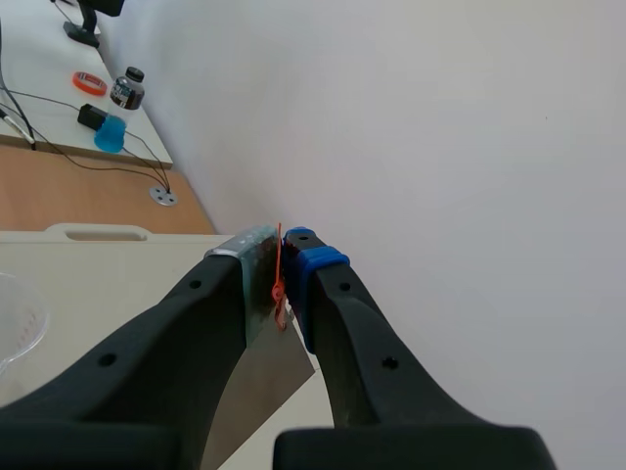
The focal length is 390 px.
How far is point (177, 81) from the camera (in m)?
1.126
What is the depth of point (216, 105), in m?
1.010
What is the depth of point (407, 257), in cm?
67.1
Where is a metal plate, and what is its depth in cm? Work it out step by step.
Pixel: (159, 195)
Edge pixels: (149, 190), (176, 202)
Apparent span = √((176 − 149)² + (202 − 190)²) = 30 px
Physical span ≈ 7.1 cm
Distance from the camera = focal length × physical span / apparent span = 390 × 7.1 / 30 = 92.3 cm
